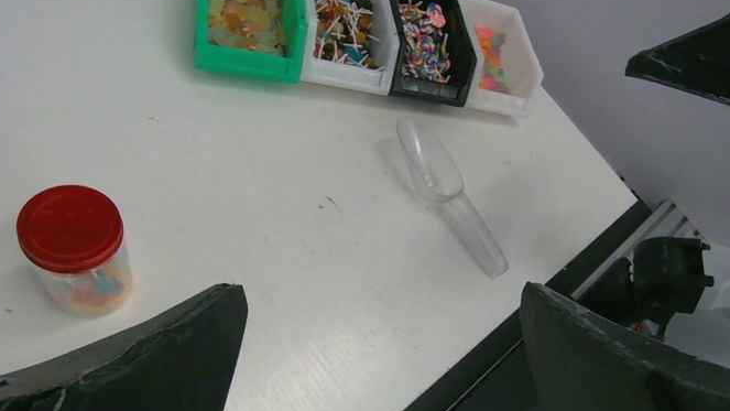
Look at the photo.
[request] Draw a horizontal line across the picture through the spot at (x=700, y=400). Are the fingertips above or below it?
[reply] Above.
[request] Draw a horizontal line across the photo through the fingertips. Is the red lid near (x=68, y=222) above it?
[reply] Yes.
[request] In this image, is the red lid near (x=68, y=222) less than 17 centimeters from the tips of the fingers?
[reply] No.
